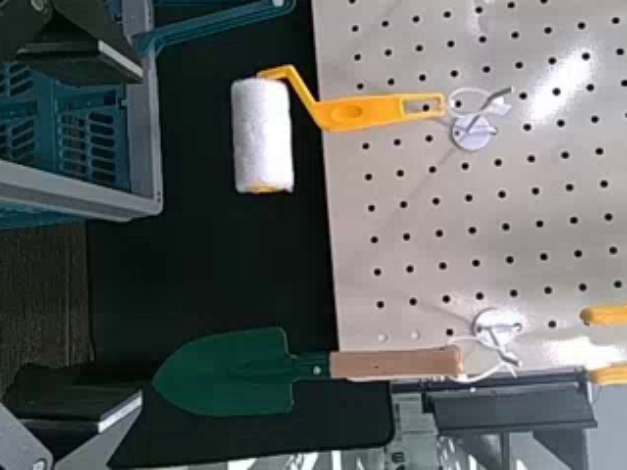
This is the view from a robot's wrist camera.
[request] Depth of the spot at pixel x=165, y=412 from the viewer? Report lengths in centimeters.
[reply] 43.9 cm
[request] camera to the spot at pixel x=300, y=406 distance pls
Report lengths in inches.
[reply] 16.6 in
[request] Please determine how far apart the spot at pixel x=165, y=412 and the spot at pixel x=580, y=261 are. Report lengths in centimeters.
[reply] 42.0 cm
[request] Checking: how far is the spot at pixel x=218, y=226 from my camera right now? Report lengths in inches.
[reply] 17.0 in
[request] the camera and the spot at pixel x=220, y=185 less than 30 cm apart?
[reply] No
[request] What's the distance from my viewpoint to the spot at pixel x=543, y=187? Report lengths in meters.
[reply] 0.355 m
